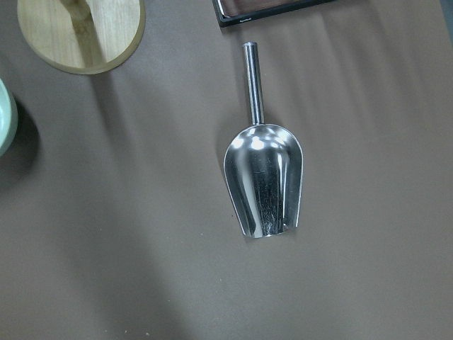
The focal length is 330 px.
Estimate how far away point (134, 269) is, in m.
0.411
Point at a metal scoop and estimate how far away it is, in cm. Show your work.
Pixel: (263, 161)
Opposite edges: (233, 139), (296, 139)
Size in the image = 296 - 233 = 63 px
Physical size ~ 7.5 cm
Depth = focal length * physical size / size in the image = 330 * 7.5 / 63 = 39.3 cm
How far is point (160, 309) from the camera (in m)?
0.414
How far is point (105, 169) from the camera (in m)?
0.408
